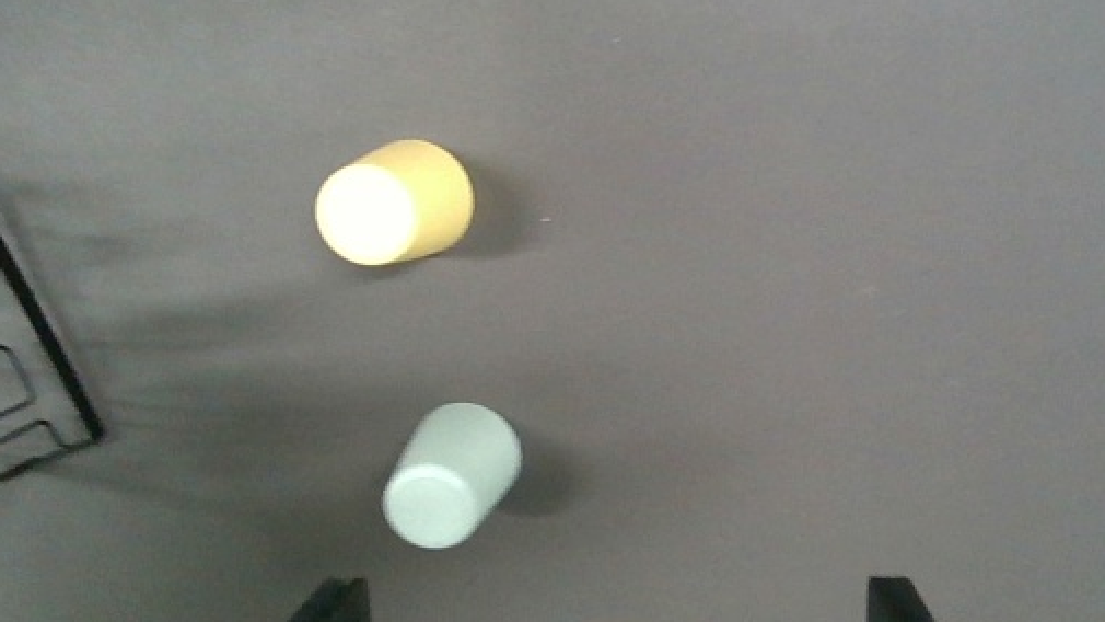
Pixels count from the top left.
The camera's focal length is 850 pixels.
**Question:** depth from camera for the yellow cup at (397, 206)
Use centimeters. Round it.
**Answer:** 47 cm

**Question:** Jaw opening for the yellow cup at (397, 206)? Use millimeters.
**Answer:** 63 mm

